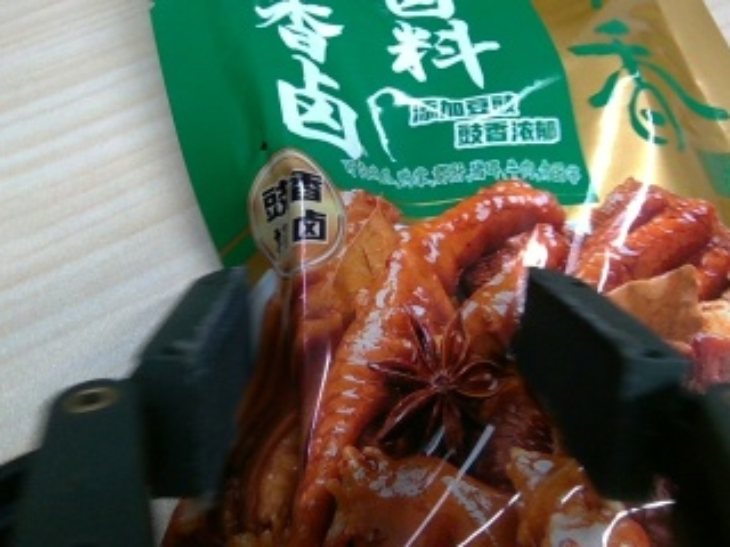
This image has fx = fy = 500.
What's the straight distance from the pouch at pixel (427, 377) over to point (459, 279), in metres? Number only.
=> 0.022
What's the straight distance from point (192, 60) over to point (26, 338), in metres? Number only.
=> 0.079
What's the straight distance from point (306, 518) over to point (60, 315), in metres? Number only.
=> 0.070
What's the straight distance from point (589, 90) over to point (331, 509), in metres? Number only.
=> 0.117
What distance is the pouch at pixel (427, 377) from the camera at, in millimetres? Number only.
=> 96
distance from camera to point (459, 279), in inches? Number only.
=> 4.1
